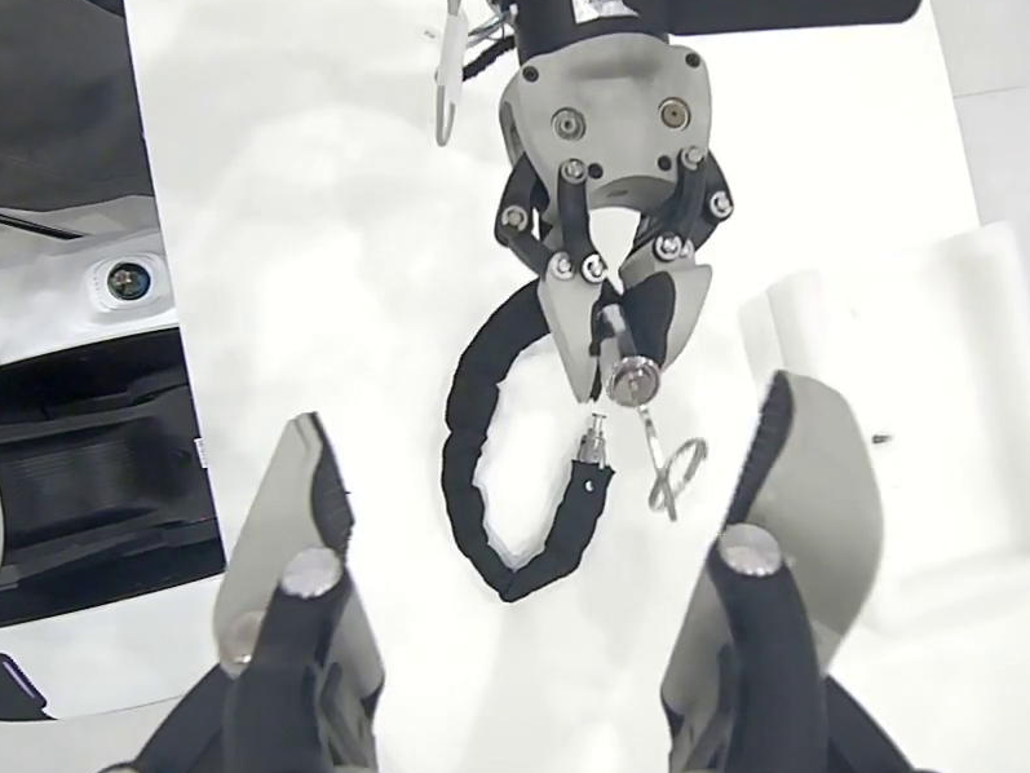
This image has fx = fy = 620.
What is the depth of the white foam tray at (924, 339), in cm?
44.1
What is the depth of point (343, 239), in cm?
45.3
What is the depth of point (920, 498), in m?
0.44
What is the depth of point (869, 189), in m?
0.45
